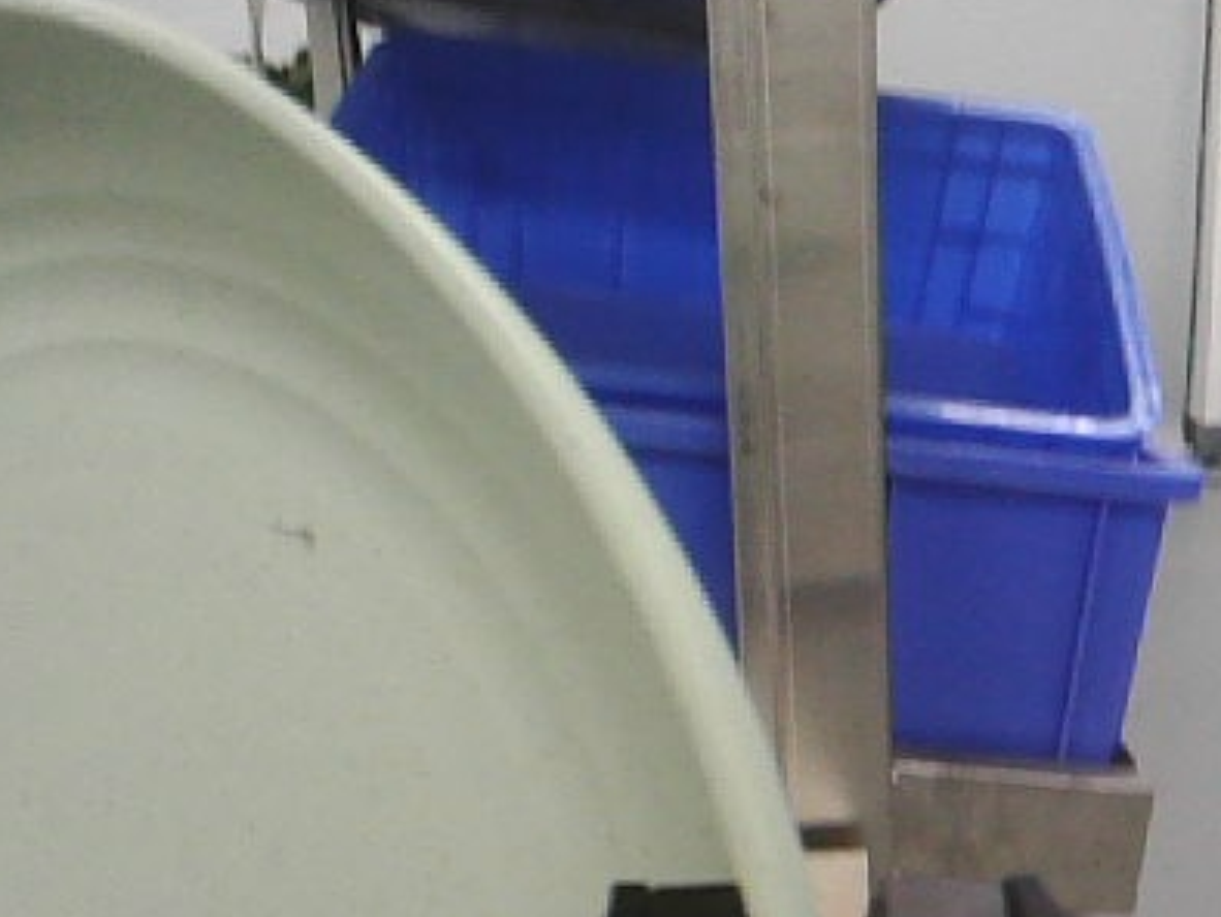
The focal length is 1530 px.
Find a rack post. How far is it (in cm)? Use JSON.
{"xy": [801, 345], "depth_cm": 60.9}
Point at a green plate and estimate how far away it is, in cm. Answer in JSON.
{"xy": [212, 751], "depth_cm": 15.3}
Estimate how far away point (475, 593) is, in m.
0.14
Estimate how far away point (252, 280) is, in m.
0.14
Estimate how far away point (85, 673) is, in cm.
15.7
